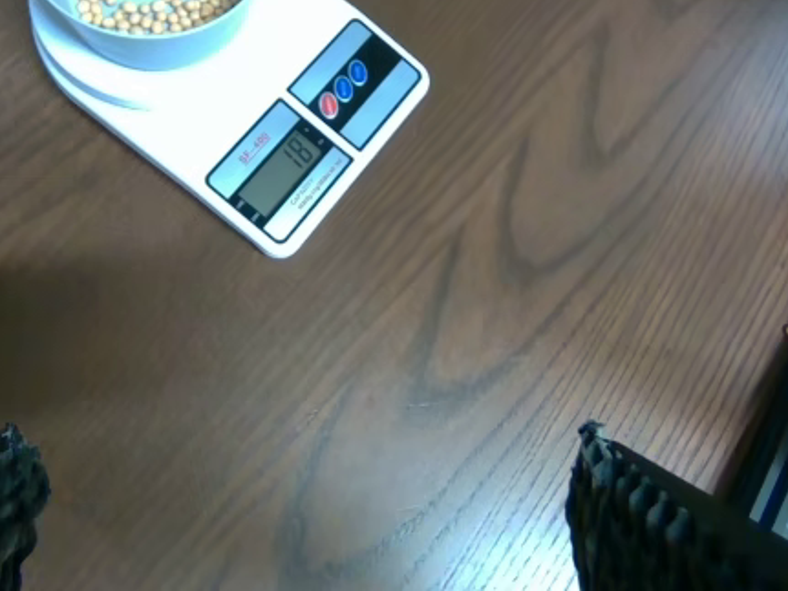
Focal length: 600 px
jaw tip to the scale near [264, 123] distance ... 26.5 centimetres
